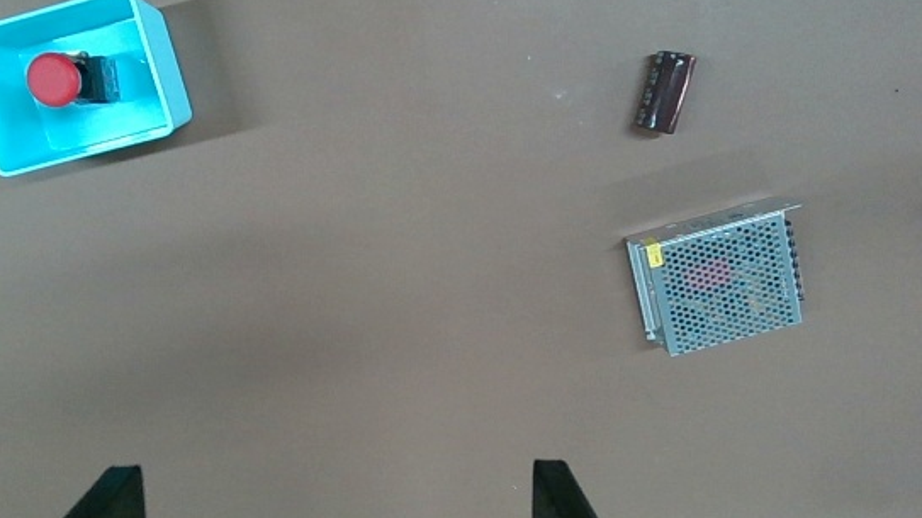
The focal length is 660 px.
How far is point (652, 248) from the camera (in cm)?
51.9
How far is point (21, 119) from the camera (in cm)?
52.8
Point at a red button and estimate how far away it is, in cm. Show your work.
Position in the image: (51, 73)
Endpoints: (54, 53), (54, 106)
Apparent span = 106 − 53 = 53 px
Actual span ≈ 3.7 cm
Depth = focal length × actual span / apparent span = 660 × 3.7 / 53 = 46.1 cm
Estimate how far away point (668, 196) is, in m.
0.548
